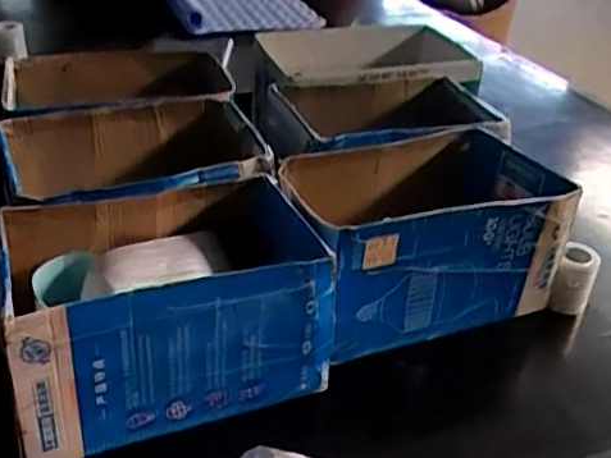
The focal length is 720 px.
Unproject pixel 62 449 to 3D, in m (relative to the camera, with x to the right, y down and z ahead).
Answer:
(-0.198, 0.180, 0.581)

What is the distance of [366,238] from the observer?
0.65m

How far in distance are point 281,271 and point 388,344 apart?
19.6cm

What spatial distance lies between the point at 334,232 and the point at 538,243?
23.8 centimetres

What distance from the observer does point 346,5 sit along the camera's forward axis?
2.24 metres

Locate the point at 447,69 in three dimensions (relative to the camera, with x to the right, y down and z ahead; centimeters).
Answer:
(19.8, -22.2, 99.8)

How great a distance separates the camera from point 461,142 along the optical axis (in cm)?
84.4

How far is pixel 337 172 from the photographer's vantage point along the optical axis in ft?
2.60

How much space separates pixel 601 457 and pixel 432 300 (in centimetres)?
20.6

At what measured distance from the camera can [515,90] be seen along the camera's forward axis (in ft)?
4.31

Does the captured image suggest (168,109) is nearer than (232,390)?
No

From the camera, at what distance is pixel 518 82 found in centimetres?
135.4

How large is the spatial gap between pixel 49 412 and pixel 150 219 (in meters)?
0.21

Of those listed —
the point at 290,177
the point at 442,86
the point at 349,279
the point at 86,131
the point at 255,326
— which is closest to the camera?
the point at 255,326

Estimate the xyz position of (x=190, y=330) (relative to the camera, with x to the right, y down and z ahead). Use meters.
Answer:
(-0.094, 0.083, 0.582)

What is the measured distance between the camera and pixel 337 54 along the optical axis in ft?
3.54

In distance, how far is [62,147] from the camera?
869 mm

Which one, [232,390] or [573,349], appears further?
[573,349]

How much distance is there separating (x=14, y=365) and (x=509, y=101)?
3.246ft

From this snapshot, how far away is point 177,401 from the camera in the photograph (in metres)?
0.61

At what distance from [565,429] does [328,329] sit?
0.815 feet

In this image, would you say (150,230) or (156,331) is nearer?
(156,331)

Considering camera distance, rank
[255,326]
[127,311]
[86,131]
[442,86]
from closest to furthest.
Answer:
[127,311] → [255,326] → [86,131] → [442,86]
